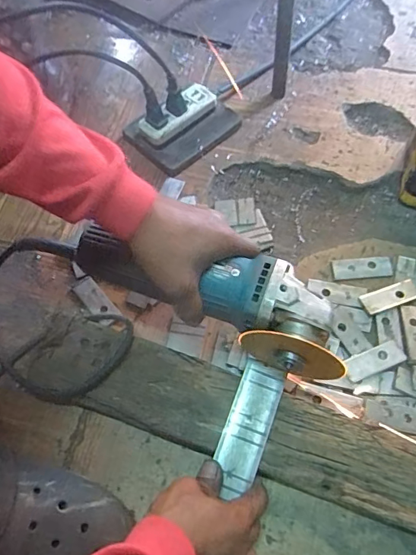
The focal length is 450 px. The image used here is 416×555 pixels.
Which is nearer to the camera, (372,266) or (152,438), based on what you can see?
(152,438)

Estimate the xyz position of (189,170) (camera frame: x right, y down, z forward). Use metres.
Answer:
(-0.025, -0.138, 0.607)

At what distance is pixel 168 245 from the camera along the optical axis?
1.195 feet

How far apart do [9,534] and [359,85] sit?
0.692m

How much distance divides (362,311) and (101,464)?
31.6 centimetres

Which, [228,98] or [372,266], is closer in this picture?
[372,266]

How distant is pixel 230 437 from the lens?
1.314 feet

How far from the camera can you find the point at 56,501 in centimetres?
37.0

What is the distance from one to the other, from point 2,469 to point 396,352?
390 mm

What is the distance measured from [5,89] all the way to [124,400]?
274 mm

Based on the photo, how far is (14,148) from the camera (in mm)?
322

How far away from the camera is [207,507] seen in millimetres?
325

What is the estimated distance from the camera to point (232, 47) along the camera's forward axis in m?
0.724

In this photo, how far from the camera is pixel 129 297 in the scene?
515 millimetres

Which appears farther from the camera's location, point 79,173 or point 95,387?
point 95,387

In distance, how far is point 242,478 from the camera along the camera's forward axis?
38.6 cm

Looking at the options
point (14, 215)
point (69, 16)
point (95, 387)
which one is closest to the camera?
point (95, 387)

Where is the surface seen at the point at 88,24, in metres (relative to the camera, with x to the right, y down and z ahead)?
(-0.192, -0.403, 0.764)

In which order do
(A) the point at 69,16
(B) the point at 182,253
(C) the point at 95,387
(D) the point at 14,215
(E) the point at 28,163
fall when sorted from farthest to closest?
(A) the point at 69,16 → (D) the point at 14,215 → (C) the point at 95,387 → (B) the point at 182,253 → (E) the point at 28,163

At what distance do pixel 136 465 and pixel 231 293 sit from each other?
19.8cm

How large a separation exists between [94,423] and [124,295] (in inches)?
5.72

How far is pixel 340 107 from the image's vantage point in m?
0.660

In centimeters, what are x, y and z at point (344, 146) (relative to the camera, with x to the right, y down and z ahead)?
(18.0, -17.1, 62.0)
